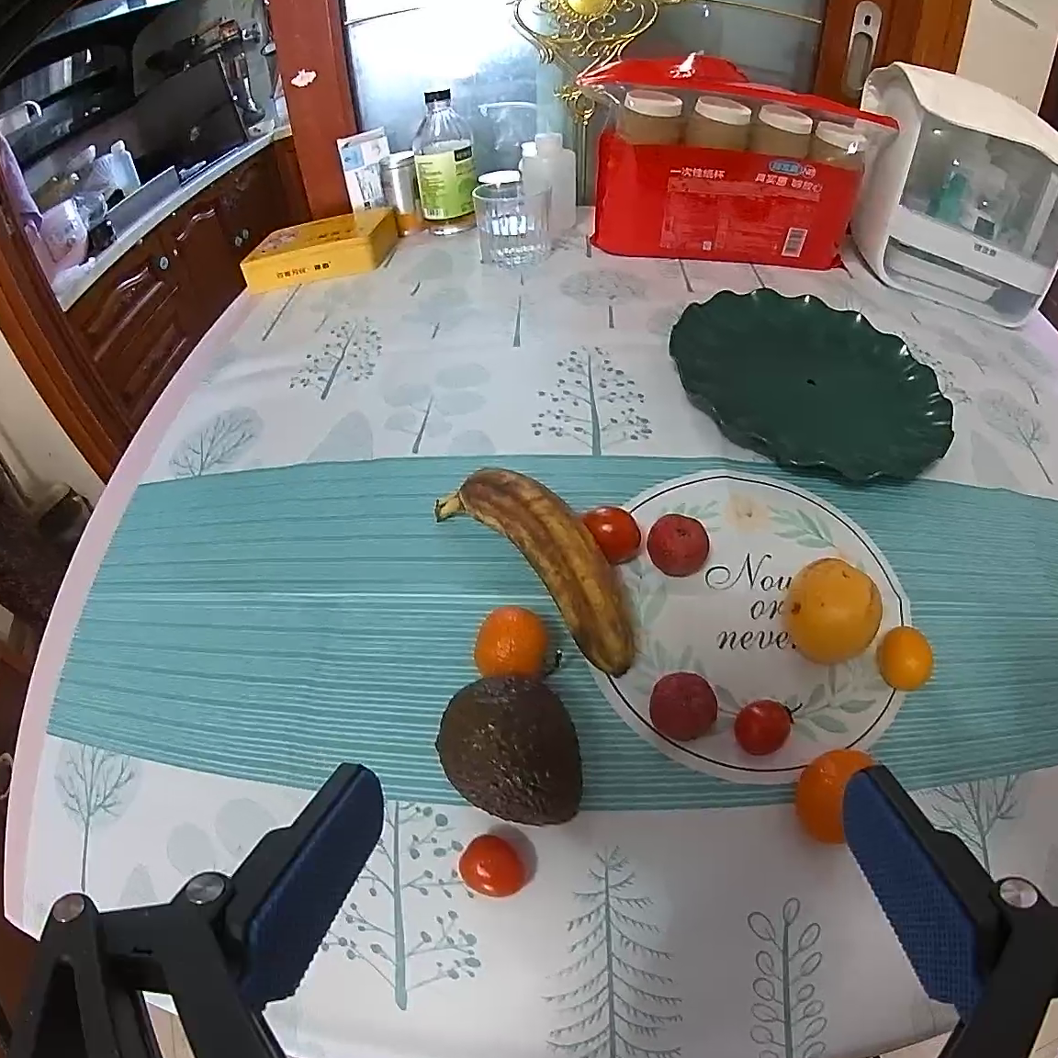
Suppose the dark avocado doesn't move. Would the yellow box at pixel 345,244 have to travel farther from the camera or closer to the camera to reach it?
closer
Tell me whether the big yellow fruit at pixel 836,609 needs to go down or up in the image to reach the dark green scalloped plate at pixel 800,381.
up
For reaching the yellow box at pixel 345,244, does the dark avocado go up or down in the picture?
up
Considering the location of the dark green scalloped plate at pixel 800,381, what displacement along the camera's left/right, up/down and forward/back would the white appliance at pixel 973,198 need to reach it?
26.2 centimeters to the left, 28.4 centimeters down, 0.5 centimeters forward
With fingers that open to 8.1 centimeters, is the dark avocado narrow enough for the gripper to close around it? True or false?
true
